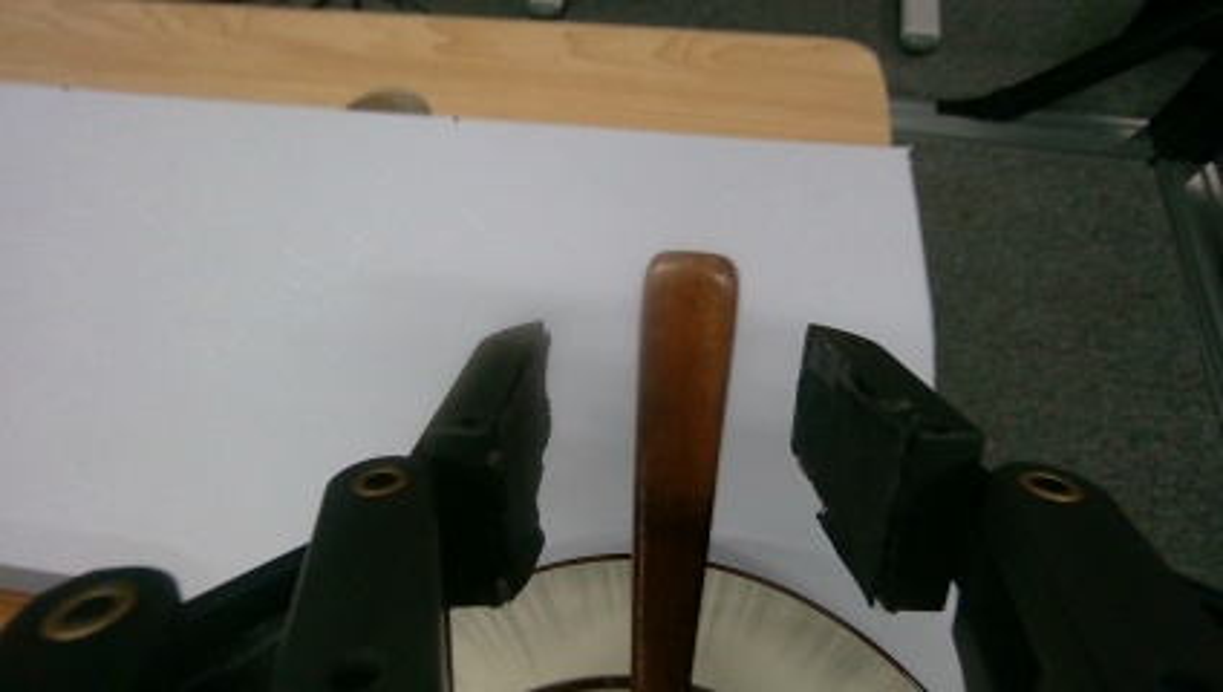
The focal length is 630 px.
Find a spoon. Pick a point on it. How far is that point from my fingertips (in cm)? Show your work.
Where the fingertips would meet: at (660, 382), depth ≈ 11.2 cm
Spoon: at (685, 433), depth ≈ 8.6 cm
Ahead = object depth - fingertip depth = 8.6 - 11.2 = -2.6 cm
Right of the fingertips ≈ 0.1 cm
Down from the fingertips ≈ 0.6 cm
Distance = √(ahead² + right² + down²) = √((-2.6)² + 0.1² + 0.6²) = 2.7 cm
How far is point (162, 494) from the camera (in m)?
0.21
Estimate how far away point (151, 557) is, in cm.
20.2
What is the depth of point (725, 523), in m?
0.20
